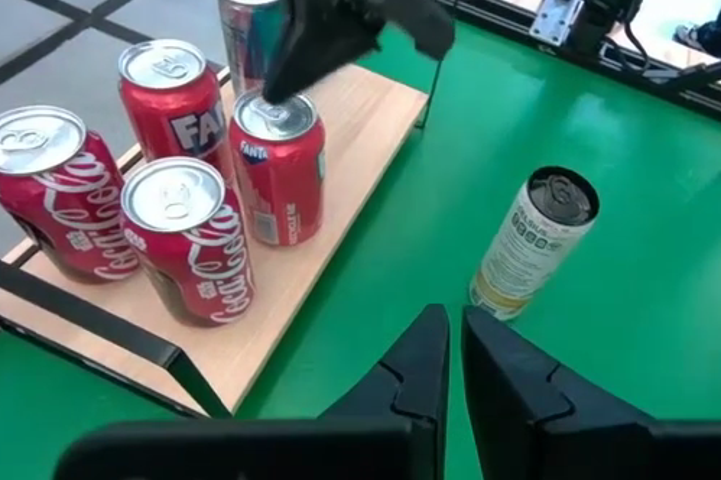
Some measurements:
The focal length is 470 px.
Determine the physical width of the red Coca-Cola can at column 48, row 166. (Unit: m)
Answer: Approximately 0.066 m.
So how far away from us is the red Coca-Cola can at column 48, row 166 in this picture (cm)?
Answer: Approximately 25.4 cm.
